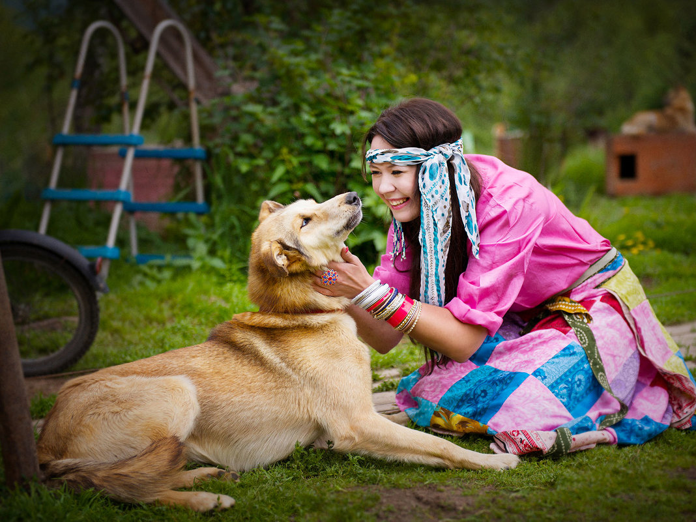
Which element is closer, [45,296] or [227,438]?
[227,438]

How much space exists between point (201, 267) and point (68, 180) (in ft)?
8.39

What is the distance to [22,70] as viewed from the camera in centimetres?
869

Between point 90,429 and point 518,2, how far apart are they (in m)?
15.5

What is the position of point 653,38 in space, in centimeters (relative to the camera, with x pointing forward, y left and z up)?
(1854, -1002, 732)

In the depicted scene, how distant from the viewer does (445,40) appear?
23.4ft

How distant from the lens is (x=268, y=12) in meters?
6.63

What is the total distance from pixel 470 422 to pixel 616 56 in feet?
58.7

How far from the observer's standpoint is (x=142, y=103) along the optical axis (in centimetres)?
602

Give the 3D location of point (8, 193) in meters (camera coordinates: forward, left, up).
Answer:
(6.94, 4.06, 0.81)

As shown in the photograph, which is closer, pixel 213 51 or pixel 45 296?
pixel 45 296

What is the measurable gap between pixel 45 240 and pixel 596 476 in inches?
153

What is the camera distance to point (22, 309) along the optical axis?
4500 mm

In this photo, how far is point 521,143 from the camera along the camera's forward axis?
7.86 meters

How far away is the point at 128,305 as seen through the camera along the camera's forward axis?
5.28m

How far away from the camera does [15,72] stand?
880 centimetres

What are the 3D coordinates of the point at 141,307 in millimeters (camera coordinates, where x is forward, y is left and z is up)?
(5209, 1865, -424)

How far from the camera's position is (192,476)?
2.58 meters

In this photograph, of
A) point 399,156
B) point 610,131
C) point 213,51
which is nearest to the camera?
point 399,156

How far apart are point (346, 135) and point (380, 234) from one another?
1.07m

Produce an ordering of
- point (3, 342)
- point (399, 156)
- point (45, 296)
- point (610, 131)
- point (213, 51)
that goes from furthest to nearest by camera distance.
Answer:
1. point (610, 131)
2. point (213, 51)
3. point (45, 296)
4. point (399, 156)
5. point (3, 342)

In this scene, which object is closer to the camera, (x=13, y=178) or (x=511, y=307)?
(x=511, y=307)

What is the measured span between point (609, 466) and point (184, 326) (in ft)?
11.0
